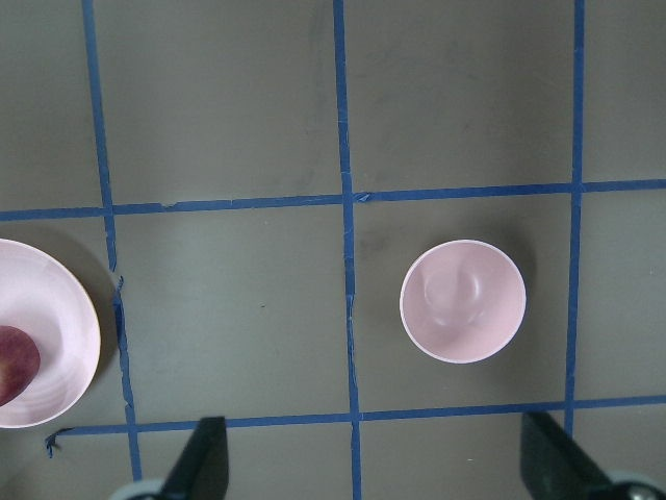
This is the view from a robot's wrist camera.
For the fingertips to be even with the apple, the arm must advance 11.7 inches.
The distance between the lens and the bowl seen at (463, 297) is 20.0 inches.
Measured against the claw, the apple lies left.
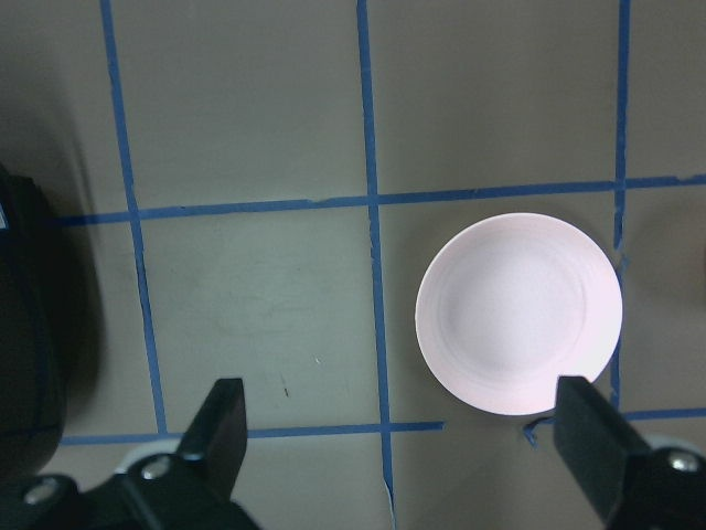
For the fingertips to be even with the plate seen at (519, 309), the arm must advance 13.9 inches.
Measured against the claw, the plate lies right.
